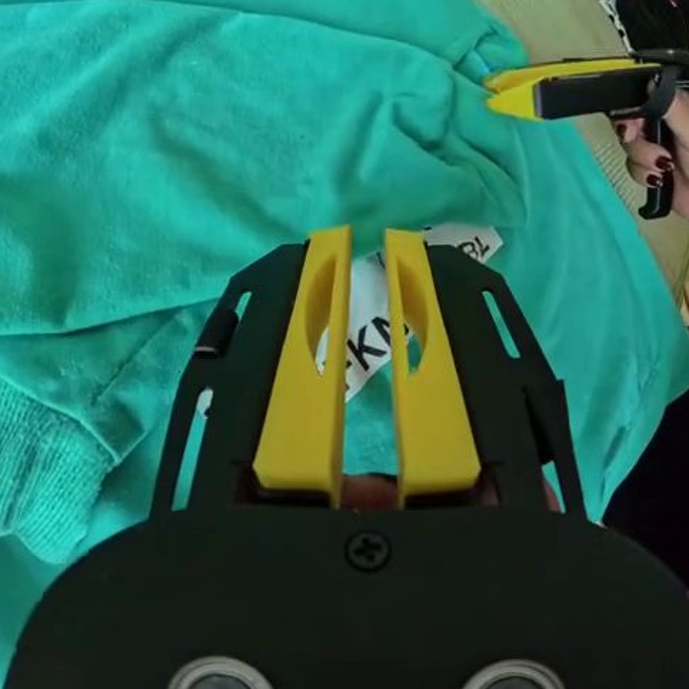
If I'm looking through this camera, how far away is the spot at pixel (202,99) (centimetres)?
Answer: Somewhere near 16.3 centimetres.
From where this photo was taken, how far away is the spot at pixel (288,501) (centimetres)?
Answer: I'd estimate 7.0 centimetres.
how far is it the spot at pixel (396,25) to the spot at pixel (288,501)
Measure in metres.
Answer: Close to 0.288 metres.
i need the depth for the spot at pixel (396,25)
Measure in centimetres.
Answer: The spot at pixel (396,25) sits about 21.5 centimetres away.
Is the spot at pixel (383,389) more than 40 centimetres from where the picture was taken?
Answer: No.
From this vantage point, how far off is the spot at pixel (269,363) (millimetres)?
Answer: Its depth is about 84 millimetres.
